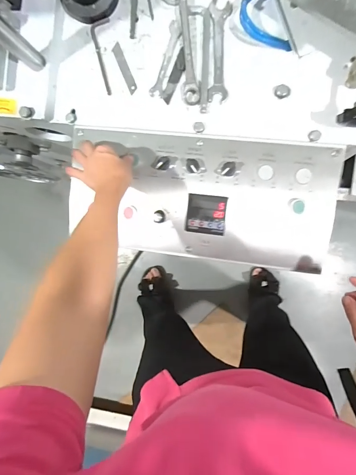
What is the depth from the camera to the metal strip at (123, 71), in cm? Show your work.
Edges: (114, 44), (134, 92)
True size across the line of sight ≈ 9.6 cm
Size in the image = √((134 − 114)² + (92 − 44)²) = 52 px
Focal length ≈ 310 px
Distance = focal length × true size / size in the image = 310 × 9.6 / 52 = 57.2 cm
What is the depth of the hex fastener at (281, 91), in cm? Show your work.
Edges: (273, 91), (290, 91)
True size across the line of sight ≈ 3.1 cm
Size in the image = 290 − 273 = 17 px
Distance = focal length × true size / size in the image = 310 × 3.1 / 17 = 56.5 cm
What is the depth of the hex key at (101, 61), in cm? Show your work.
Edges: (106, 18), (108, 95)
True size across the line of sight ≈ 14.7 cm
Size in the image = √((108 − 106)² + (95 − 18)²) = 77 px
Distance = focal length × true size / size in the image = 310 × 14.7 / 77 = 59.2 cm
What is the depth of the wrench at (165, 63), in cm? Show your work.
Edges: (177, 19), (153, 96)
True size across the line of sight ≈ 14.6 cm
Size in the image = √((177 − 153)² + (96 − 19)²) = 81 px
Distance = focal length × true size / size in the image = 310 × 14.6 / 81 = 55.9 cm
